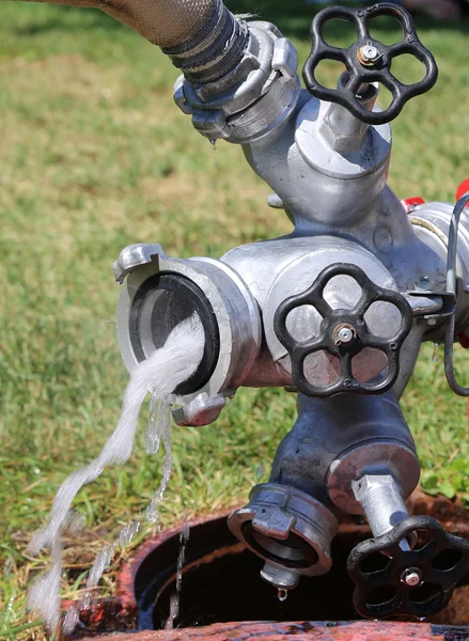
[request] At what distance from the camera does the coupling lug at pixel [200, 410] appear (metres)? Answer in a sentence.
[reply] The coupling lug at pixel [200, 410] sits about 1.100 m away.
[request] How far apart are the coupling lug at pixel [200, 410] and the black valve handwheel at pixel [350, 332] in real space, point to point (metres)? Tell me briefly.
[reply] Around 0.125 m.
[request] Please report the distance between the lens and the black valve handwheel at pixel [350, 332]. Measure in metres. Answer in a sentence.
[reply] It's about 1.072 m away.
